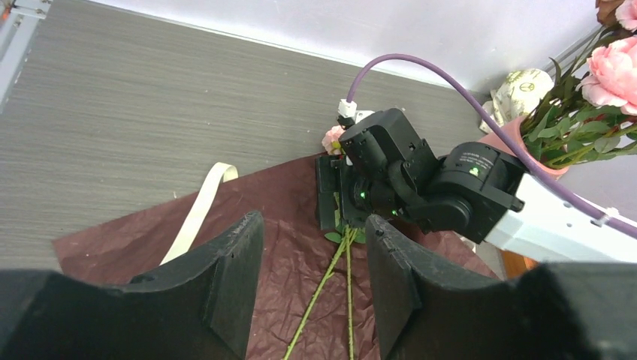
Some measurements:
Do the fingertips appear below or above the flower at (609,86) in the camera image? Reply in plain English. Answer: In the camera image, the fingertips are below the flower at (609,86).
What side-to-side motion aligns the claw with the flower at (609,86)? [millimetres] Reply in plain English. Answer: Roughly 269 millimeters right for the flower at (609,86).
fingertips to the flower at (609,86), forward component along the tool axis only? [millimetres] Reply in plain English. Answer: 173 millimeters more.
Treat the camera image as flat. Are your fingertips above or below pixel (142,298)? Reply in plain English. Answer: In the camera image, the fingertips are above pixel (142,298).
